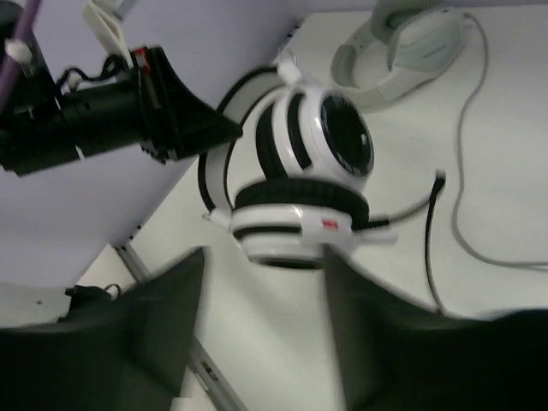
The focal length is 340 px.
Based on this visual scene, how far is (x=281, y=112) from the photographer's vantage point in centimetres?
23.6

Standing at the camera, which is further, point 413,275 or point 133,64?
point 413,275

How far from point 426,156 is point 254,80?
0.882 ft

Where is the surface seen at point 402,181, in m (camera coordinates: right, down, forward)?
(0.173, -0.036, 0.463)

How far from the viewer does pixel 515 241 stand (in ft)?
1.166

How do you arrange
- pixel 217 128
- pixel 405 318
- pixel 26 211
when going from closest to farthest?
pixel 405 318 → pixel 217 128 → pixel 26 211

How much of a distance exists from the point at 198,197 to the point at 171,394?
2.002ft

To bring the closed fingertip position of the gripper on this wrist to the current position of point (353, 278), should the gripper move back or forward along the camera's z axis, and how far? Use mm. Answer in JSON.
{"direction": "back", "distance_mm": 48}

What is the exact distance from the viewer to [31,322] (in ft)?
1.402

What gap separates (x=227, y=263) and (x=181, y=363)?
17.93 inches

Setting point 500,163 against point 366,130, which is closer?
point 366,130

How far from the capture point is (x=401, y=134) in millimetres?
502

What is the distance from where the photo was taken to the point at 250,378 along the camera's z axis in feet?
1.447

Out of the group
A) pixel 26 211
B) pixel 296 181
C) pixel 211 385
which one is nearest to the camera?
pixel 296 181

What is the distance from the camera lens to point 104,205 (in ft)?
2.460

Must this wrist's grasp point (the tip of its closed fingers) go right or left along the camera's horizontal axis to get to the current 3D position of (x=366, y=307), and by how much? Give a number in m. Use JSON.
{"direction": "right", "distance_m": 0.027}

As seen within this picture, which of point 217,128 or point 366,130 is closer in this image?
point 366,130

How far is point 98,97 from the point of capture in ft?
0.903

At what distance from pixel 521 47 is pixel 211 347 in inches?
24.16

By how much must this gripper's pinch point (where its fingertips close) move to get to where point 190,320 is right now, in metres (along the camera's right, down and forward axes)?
(-0.026, 0.021, -0.027)

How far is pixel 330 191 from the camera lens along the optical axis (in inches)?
8.68

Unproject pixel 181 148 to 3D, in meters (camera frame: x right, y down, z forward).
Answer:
(-0.088, -0.055, 0.313)

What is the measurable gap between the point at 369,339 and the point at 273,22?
91.2 centimetres

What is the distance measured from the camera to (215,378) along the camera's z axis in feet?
1.539

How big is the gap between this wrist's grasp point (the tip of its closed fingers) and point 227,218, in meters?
0.166

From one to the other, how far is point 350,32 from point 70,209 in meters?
0.695

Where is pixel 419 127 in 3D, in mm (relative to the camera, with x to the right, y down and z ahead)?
(210, -118, 490)
